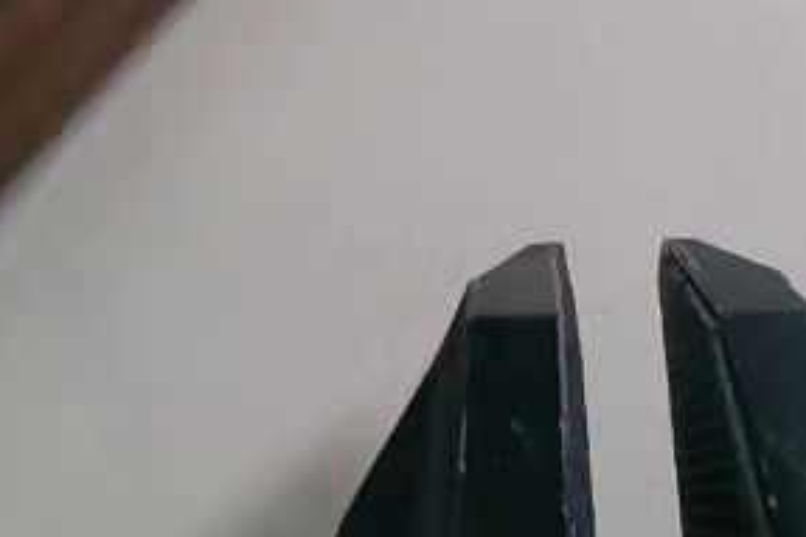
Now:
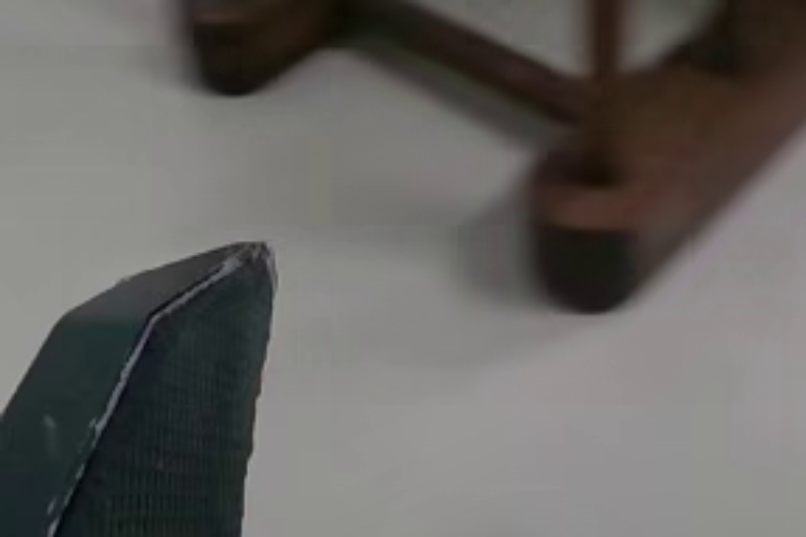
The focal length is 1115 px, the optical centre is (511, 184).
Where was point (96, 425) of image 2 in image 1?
on the gripper
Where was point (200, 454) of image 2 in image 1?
on the gripper
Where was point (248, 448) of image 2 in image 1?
on the gripper
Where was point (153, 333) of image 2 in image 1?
on the gripper
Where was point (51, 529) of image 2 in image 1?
on the gripper
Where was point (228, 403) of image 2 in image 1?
on the gripper
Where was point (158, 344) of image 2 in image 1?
on the gripper
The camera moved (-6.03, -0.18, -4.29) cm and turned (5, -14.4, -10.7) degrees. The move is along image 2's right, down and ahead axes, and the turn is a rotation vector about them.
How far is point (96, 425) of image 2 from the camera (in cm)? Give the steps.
Match in image 1: it moves with the camera, so can't triangulate
Depth ≈ 6.6 cm
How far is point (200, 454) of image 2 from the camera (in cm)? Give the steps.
Match in image 1: it moves with the camera, so can't triangulate
Depth ≈ 8.2 cm
